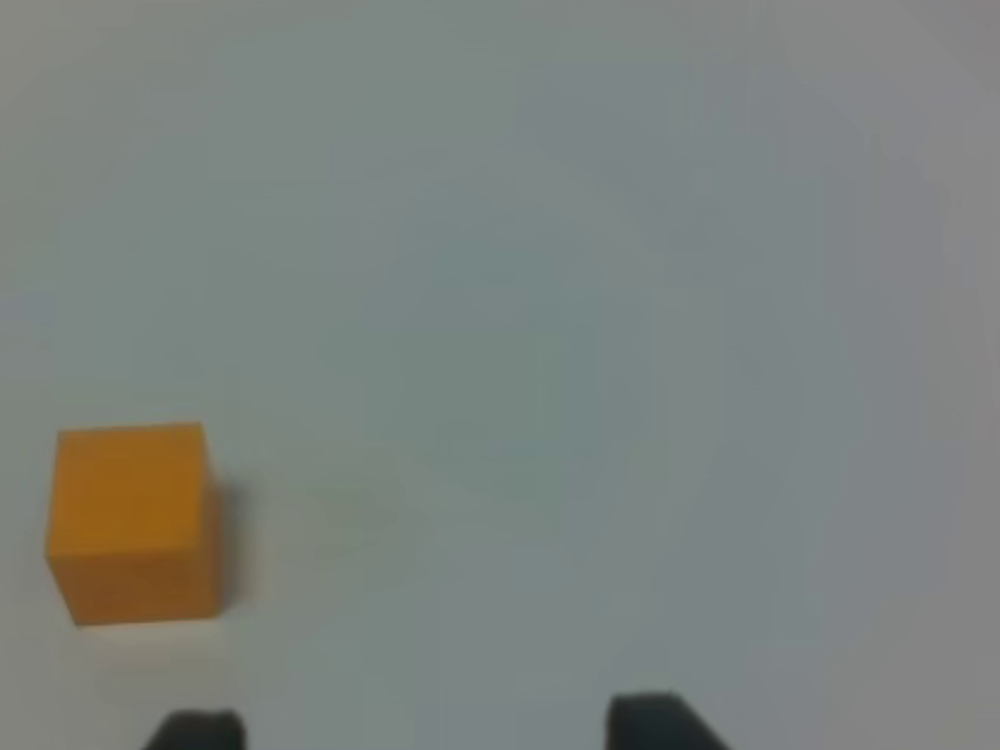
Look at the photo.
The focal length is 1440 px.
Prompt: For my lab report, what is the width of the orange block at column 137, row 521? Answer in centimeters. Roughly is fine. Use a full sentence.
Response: Side to side, the width of the orange block at column 137, row 521 is about 5 cm.

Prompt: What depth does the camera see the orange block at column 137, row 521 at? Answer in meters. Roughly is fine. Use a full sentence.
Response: The orange block at column 137, row 521 sits 0.37 m from the camera.

